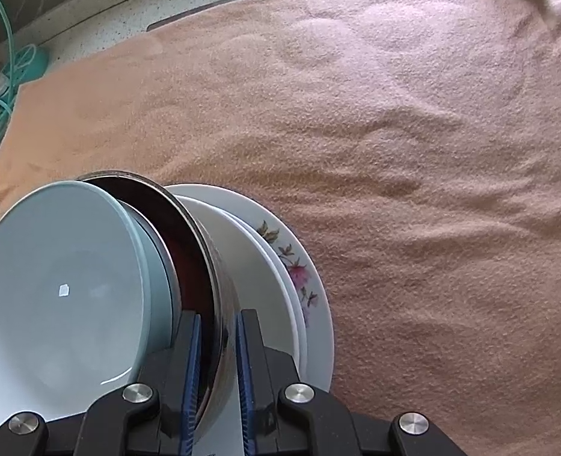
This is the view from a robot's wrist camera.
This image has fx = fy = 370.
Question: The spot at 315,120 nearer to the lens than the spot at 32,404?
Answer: nope

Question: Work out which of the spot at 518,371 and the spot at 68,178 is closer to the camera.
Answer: the spot at 518,371

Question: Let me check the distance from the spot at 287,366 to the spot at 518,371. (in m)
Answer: about 0.159 metres

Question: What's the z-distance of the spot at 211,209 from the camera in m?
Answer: about 0.192 metres

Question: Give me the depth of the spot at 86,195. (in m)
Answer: about 0.129 metres

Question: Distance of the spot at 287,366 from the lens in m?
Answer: about 0.093 metres

